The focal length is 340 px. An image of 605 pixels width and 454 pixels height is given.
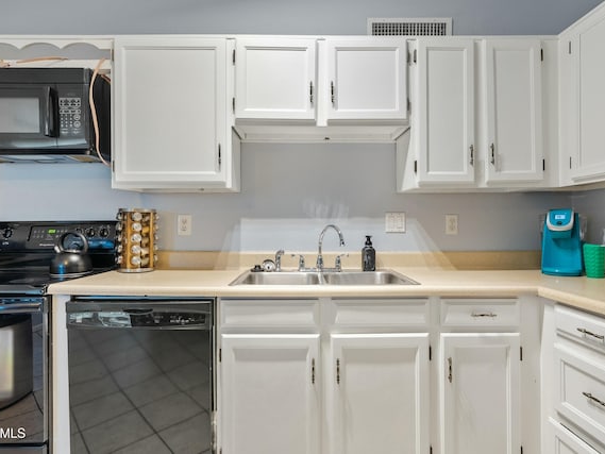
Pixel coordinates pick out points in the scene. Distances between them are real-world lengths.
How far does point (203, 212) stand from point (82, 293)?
0.79m

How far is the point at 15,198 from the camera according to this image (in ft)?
6.35

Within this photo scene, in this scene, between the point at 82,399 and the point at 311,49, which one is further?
the point at 311,49

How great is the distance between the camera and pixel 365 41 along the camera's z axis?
163cm

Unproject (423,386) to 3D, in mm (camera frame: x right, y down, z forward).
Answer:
(492, 650, 1388)

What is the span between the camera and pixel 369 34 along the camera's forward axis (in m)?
1.98

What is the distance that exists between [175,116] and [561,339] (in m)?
1.90

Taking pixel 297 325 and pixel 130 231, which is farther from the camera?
pixel 130 231

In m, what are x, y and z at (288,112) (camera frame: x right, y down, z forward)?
(-0.07, -0.55, 1.62)

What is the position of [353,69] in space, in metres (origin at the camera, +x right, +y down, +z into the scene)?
(0.25, -0.76, 1.64)

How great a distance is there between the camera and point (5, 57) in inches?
79.0

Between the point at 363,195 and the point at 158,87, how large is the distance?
1.22 metres

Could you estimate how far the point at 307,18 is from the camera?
6.55ft

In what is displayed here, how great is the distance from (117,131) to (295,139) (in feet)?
3.04

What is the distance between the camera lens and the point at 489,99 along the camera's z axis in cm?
167

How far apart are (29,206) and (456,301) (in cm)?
236

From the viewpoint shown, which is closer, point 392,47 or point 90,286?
point 90,286

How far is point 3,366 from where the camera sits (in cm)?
130

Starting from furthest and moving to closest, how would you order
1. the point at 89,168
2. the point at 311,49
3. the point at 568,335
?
1. the point at 89,168
2. the point at 311,49
3. the point at 568,335

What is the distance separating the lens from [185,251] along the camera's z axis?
195 cm

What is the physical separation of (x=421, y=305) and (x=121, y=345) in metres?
1.24

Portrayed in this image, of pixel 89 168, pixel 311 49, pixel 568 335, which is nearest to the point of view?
pixel 568 335

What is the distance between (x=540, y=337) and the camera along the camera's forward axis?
55.6 inches
